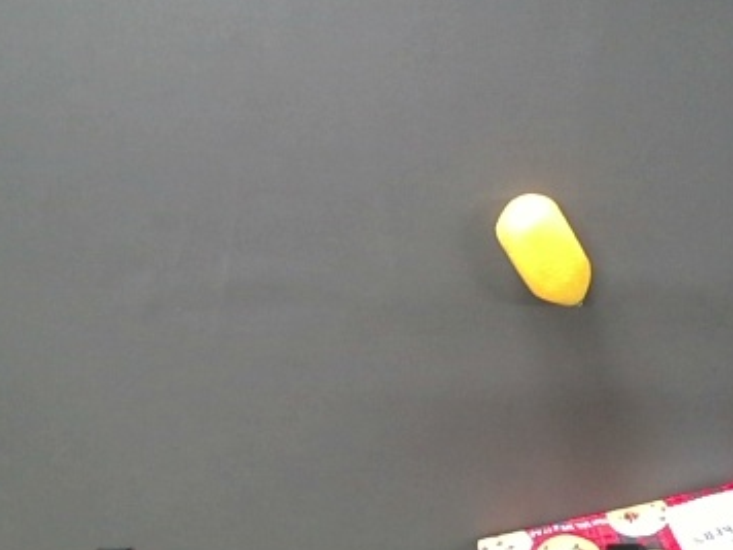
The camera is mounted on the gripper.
how far away is the point at x=328, y=124 from the camera in this shot
a. 22 inches
b. 79 inches
c. 150 inches
d. 42 inches
=> a
how far away is the point at x=412, y=77 from the camera in this shot
a. 155 inches
b. 22 inches
c. 42 inches
d. 81 inches
=> b
how far away is the point at x=110, y=466 from the camera in this shot
a. 43 inches
b. 25 inches
=> b
